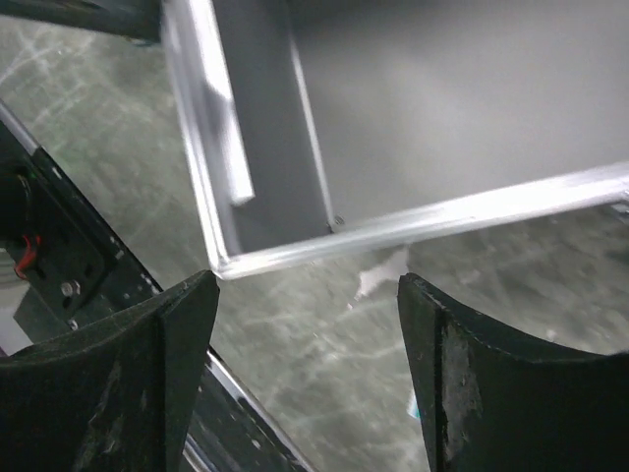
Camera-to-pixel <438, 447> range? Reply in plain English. Judging by eye, pixel <438, 447> is 0.097m from the camera.
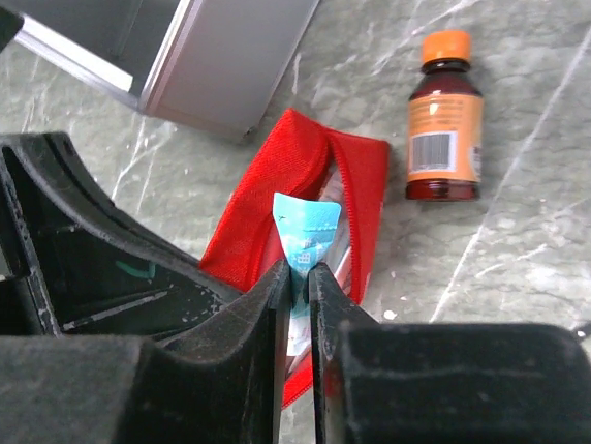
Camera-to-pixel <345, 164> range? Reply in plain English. Judging by eye, pixel <345, 164> is 0.178m from the camera.
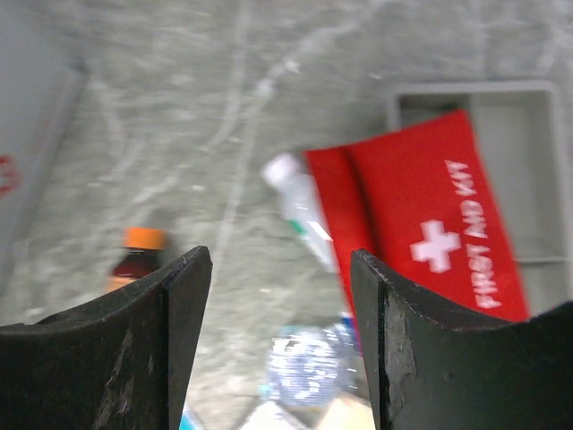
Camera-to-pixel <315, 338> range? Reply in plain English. Judging by eye, pixel <315, 338> is 0.291m from the camera.
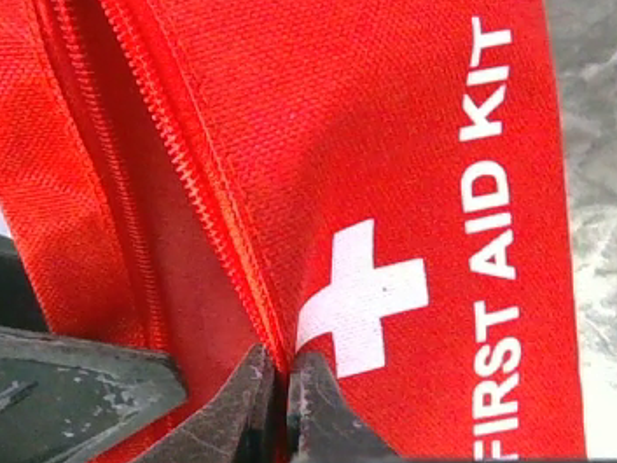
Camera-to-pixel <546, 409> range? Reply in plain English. Judging by eye, pixel <546, 409> is 0.173m from the camera.
